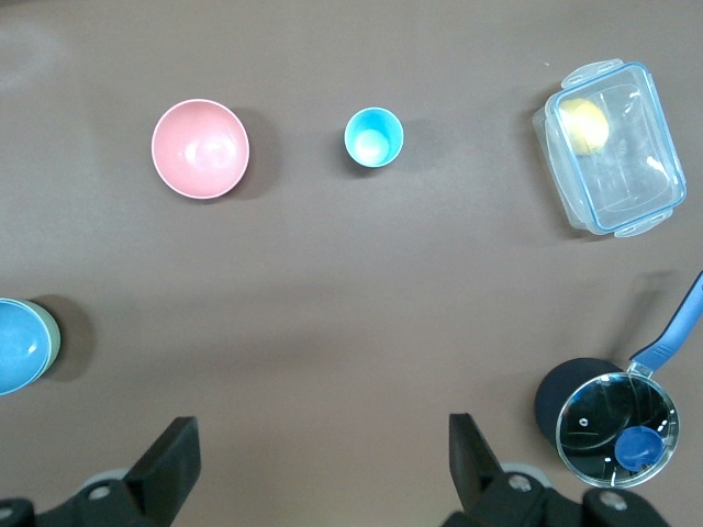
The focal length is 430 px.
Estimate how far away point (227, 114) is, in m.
0.603
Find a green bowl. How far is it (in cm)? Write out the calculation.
Position in the image: (49, 335)
Edges: (30, 302), (30, 383)
Span in the image = 383 − 302 = 81 px
Actual span ≈ 11.7 cm
Distance = focal length × actual span ÷ span in the image = 430 × 11.7 ÷ 81 = 62.1 cm
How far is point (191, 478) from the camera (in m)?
0.143
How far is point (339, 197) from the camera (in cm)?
63.6
